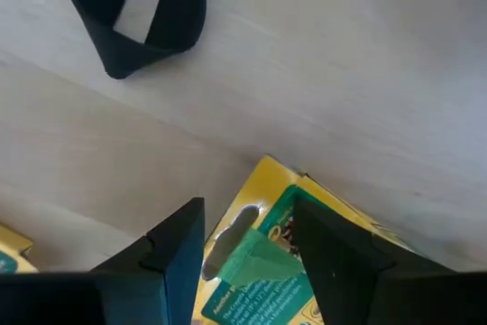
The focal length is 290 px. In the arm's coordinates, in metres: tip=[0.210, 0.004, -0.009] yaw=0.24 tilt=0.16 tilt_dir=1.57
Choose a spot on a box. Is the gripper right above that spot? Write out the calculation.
Box: pixel (270, 298)
Spot straight below the gripper: (253, 207)
Gap right in the picture ~ 0.007 m
Gap up in the picture ~ -0.038 m
Picture right, in the arm's axes = (cos(yaw), sin(yaw)) = (cos(0.24), sin(0.24)) = (0.971, 0.238)
Picture up, in the arm's axes = (-sin(yaw), cos(yaw)) = (-0.238, 0.971)
Move = gap right * picture right + gap up * picture up = 0.007 * (0.971, 0.238) + (-0.038) * (-0.238, 0.971) = (0.016, -0.035) m
New position = tip + move = (0.210, 0.004) + (0.016, -0.035) = (0.226, -0.031) m
Distance to move = sqrt(0.016**2 + (-0.035)**2) = 0.038 m
Lined up (within 0.02 m)? 0.038 >= 0.02, so no
